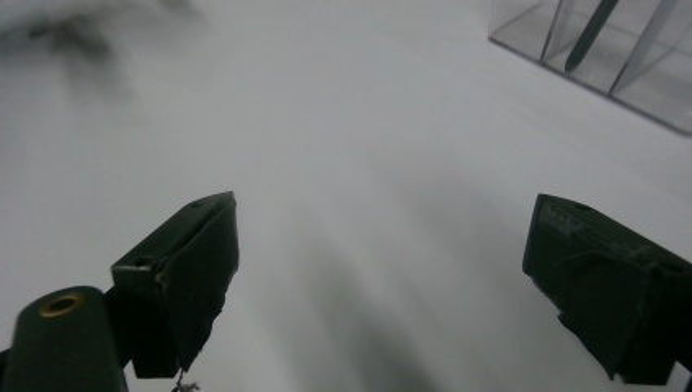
the surface at 462,120 or the surface at 306,267 farther away: the surface at 462,120
lens-to-surface at 354,188 distance: 182 mm
the pen at 589,31 camera distance: 176 mm
measured distance the surface at 462,120 to the pen at 589,31: 73 mm
